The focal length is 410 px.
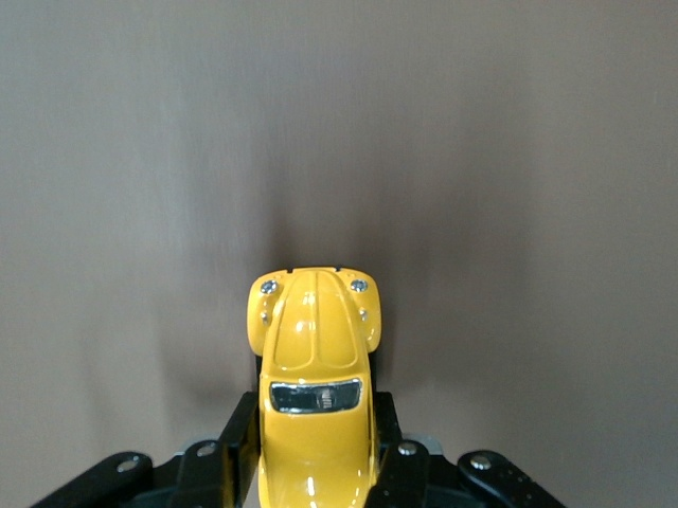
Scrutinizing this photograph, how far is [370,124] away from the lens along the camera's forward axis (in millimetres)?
150

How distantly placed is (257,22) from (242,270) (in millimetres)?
88

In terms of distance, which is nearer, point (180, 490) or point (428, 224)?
point (180, 490)

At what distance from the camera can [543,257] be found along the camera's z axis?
16.3 cm

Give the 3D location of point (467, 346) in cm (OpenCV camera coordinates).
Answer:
(5.1, 3.5, 16.5)

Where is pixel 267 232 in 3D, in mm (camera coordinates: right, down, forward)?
(-28, -10, 152)

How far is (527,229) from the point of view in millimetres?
161

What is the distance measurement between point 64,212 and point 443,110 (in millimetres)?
142

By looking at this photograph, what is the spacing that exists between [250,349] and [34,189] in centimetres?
9.5

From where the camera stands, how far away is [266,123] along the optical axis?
0.147 meters

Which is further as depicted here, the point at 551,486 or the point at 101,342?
the point at 551,486

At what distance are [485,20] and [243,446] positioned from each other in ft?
0.557

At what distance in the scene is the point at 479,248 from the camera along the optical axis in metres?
0.160

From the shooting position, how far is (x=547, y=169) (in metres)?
0.158

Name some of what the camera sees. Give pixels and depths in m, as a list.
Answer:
- car (315,339): 0.134 m

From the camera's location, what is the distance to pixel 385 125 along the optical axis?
0.494ft

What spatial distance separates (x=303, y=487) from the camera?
0.426 ft

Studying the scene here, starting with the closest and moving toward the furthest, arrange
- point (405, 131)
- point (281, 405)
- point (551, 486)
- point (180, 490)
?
1. point (180, 490)
2. point (281, 405)
3. point (405, 131)
4. point (551, 486)
